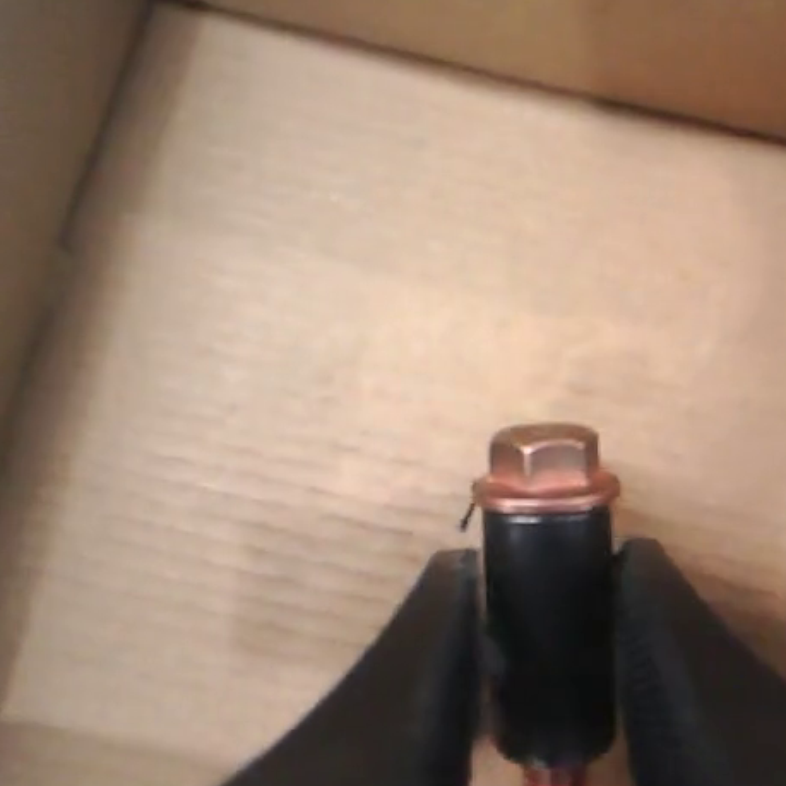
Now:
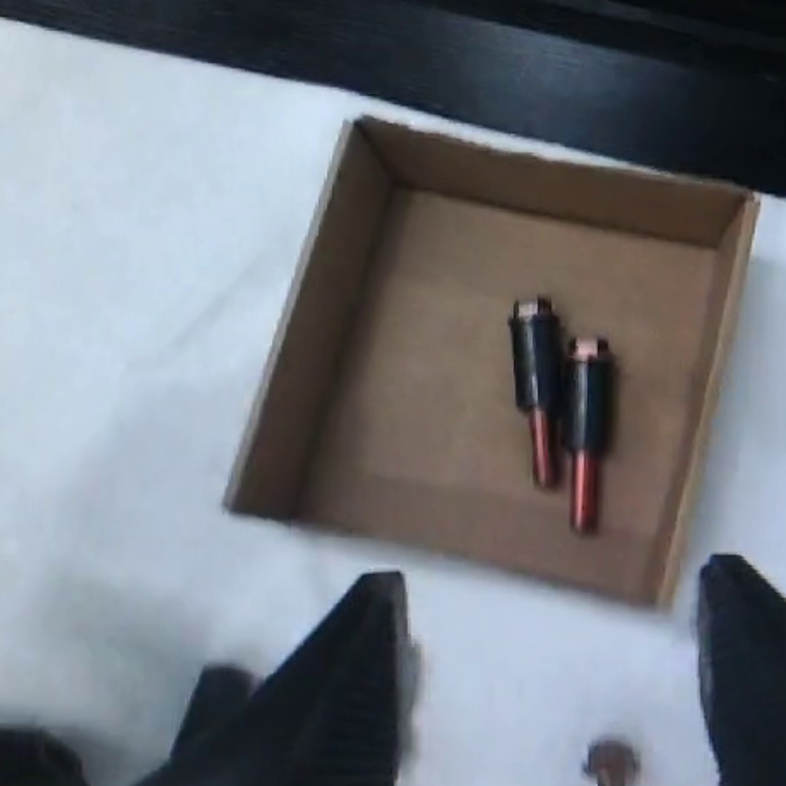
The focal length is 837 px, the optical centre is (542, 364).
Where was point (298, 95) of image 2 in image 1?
out of view
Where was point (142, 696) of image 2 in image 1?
out of view
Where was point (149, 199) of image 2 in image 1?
out of view
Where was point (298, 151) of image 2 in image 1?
out of view
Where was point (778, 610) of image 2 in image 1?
on the gripper
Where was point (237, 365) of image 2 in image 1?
out of view
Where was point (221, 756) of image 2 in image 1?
on the gripper
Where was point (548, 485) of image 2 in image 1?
out of view
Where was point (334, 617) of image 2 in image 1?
on the gripper
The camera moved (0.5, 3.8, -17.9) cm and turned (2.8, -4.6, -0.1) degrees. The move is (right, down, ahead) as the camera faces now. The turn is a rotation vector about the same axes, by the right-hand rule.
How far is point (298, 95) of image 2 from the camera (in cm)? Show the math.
Match in image 1: out of view, so can't triangulate
Depth ≈ 31.9 cm
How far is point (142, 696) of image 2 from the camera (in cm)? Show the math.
Match in image 1: out of view, so can't triangulate
Depth ≈ 28.9 cm
